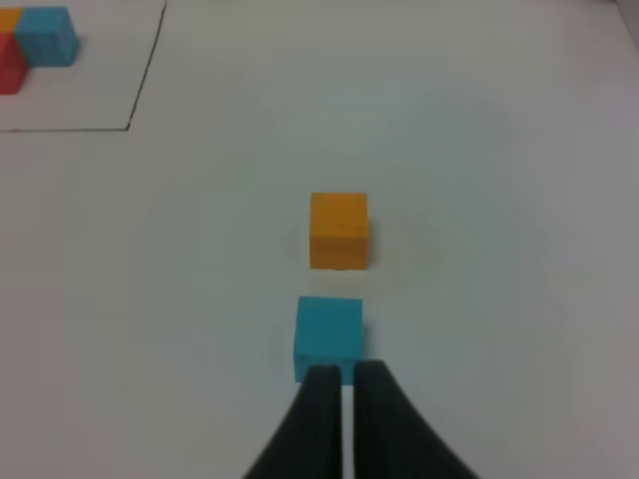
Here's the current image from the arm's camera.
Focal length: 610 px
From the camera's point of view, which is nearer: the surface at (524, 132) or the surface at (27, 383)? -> The surface at (27, 383).
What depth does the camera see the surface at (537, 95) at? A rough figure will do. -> Approximately 56 cm.
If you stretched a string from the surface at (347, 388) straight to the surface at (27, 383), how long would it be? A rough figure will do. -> Approximately 34 cm.
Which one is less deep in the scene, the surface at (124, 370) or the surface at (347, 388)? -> The surface at (347, 388).
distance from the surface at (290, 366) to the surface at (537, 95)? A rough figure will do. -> Approximately 35 cm.
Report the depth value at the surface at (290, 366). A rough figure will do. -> Approximately 39 cm.
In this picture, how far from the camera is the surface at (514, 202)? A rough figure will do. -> Approximately 48 cm.
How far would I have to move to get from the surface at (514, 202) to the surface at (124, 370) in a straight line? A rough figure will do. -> Approximately 31 cm.
